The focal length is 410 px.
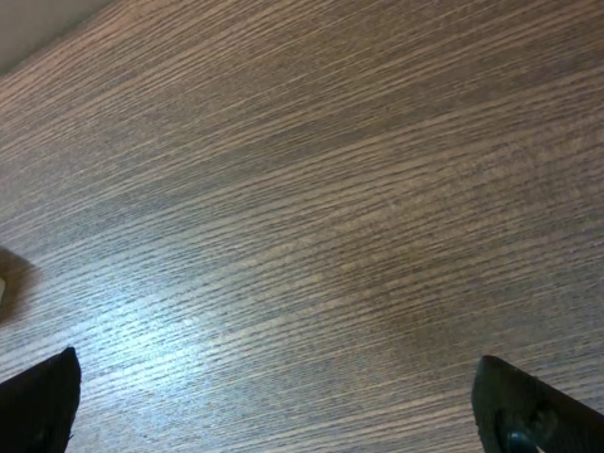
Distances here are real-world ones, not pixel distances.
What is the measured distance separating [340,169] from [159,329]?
0.342 feet

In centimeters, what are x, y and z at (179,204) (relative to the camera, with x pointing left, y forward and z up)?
(5.4, 17.7, 1.0)

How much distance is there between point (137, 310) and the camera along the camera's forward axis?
0.18 metres

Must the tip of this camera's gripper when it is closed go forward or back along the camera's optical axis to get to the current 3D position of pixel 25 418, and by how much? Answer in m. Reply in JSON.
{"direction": "back", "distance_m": 0.022}

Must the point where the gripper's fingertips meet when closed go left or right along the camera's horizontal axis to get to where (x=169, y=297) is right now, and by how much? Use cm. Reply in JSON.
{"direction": "left", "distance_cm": 5.2}

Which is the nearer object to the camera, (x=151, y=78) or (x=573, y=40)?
(x=573, y=40)

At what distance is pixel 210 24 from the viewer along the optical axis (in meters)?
0.18

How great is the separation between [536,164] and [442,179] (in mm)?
32

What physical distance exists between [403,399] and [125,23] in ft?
0.67

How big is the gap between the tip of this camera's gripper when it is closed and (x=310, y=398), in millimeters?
75

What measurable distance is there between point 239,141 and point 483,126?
0.10 metres

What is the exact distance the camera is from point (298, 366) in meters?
0.16

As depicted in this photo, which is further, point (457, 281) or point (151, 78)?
point (151, 78)

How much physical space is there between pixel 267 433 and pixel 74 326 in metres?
0.10

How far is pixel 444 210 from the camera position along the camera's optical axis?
0.507 ft

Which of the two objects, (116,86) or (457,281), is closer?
(457,281)

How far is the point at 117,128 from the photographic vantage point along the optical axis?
18.5cm

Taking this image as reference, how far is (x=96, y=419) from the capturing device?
0.592ft

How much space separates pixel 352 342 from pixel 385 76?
105 mm

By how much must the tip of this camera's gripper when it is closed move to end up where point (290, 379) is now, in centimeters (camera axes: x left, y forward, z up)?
(-0.1, 6.8, -2.7)

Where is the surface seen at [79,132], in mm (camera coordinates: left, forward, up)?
(107, 190, 45)

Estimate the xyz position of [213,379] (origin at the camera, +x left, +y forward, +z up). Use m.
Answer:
(0.037, 0.170, -0.064)

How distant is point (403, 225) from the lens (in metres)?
0.16

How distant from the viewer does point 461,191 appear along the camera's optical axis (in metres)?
0.15

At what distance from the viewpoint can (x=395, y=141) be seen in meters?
0.16
